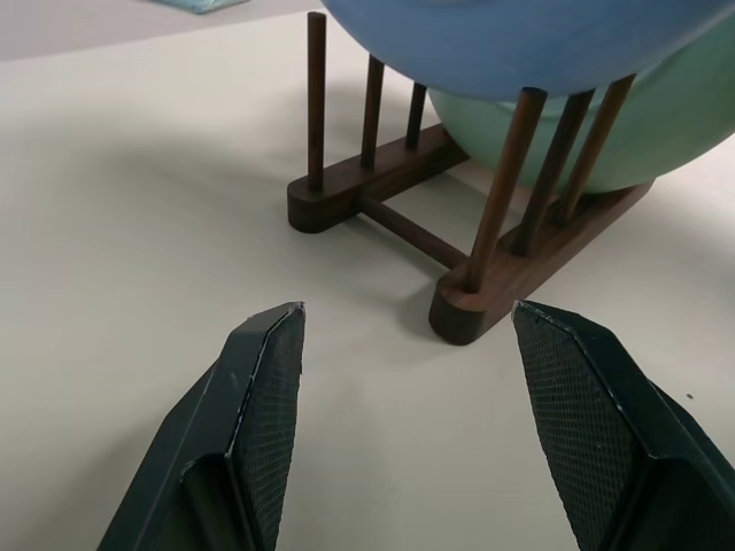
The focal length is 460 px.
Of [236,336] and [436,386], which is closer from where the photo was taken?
[236,336]

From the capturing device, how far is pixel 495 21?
115 millimetres

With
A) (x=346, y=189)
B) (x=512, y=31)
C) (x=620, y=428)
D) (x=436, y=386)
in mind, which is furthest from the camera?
(x=346, y=189)

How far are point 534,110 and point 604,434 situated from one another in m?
0.089

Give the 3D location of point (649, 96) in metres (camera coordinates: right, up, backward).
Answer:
(0.110, 0.072, -0.176)

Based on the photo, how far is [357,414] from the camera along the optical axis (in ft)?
0.475

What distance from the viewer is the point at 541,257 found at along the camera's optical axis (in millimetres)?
189

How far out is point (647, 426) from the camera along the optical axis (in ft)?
0.200

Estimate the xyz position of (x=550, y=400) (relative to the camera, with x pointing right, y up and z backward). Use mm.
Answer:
(35, -23, -86)

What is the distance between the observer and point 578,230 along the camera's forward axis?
0.684ft

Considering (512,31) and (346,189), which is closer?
(512,31)

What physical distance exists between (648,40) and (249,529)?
133 mm

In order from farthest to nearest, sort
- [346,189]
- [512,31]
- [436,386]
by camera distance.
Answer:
1. [346,189]
2. [436,386]
3. [512,31]

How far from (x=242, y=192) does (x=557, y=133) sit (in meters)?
0.154

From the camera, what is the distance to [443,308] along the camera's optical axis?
0.542 feet

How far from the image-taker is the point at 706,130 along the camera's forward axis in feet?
0.591

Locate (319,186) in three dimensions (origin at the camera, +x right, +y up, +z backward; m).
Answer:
(-0.022, 0.042, -0.206)

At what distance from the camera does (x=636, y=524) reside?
0.063 metres

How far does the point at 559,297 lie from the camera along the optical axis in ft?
0.665

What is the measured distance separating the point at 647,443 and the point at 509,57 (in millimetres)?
102

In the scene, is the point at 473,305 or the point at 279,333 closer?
the point at 279,333

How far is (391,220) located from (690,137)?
0.422ft

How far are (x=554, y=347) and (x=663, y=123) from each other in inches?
5.83
